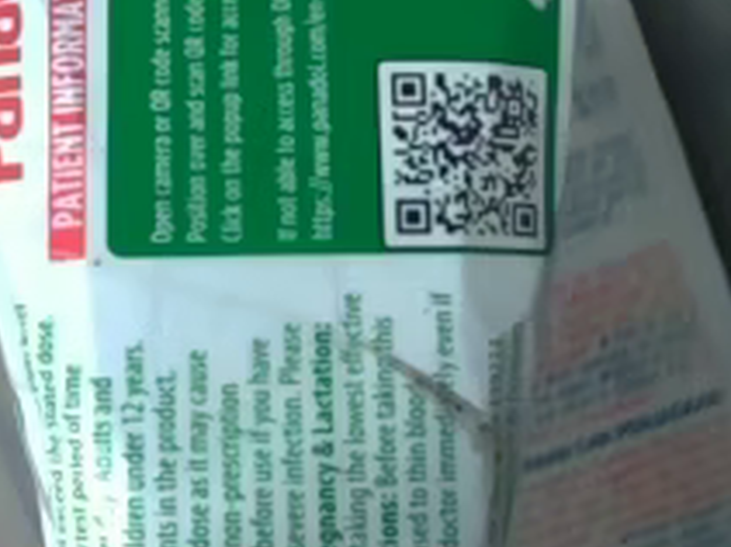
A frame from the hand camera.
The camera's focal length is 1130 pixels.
(1) Find the depth of the spot at pixel column 81, row 396.
Solution: 7.6cm
(2) Does the spot at pixel column 445, row 316 or the spot at pixel column 608, row 254 sit farther from the camera?
Solution: the spot at pixel column 608, row 254
(3) Depth of the spot at pixel column 562, row 496 from the viewer?
Solution: 16.7cm
